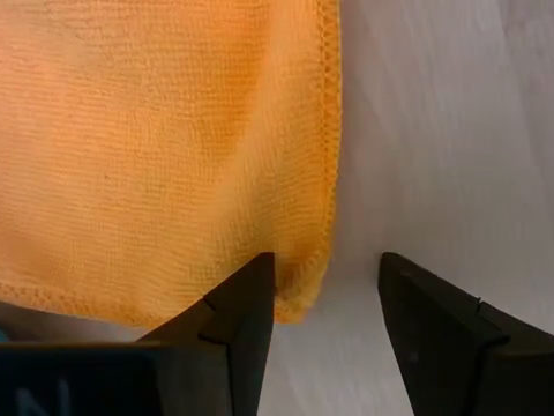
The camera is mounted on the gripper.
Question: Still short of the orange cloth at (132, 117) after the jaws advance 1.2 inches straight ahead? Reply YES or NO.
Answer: NO.

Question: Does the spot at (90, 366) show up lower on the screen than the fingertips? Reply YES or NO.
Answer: YES.

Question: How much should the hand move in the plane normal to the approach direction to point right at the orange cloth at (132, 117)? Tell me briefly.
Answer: About 2.2 inches to the left and 1.7 inches up.

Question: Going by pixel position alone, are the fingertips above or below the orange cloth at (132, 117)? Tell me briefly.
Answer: The fingertips appear below the orange cloth at (132, 117) in the photo.

